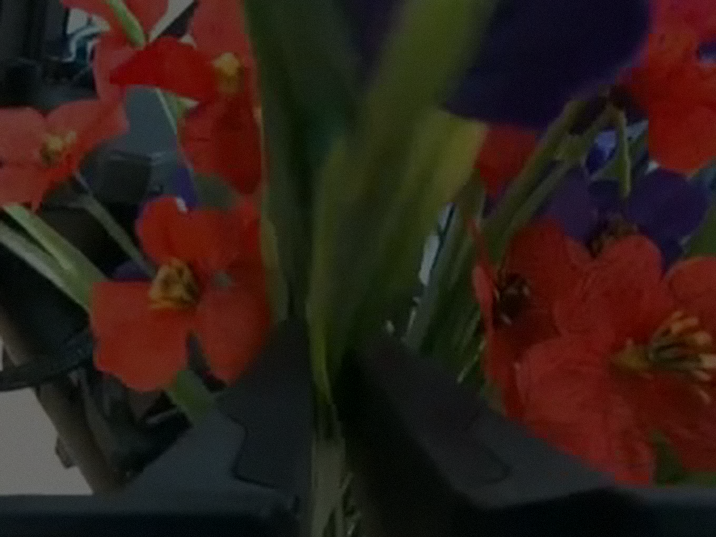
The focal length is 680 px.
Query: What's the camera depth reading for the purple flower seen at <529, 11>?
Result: Its depth is about 3.3 in.
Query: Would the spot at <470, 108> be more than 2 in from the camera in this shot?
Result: yes
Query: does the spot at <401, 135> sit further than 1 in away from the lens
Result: yes
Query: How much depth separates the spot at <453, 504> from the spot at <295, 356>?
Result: Roughly 1.1 in farther from the camera.
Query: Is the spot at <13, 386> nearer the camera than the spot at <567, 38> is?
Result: no
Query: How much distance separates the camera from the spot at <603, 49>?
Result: About 3.4 in from the camera.
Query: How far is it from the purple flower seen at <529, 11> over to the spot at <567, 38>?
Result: It's about 0.2 in.
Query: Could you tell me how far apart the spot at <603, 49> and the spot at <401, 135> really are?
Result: I get 1.0 in.
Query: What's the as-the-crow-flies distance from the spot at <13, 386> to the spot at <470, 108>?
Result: About 7.9 in, straight-line.
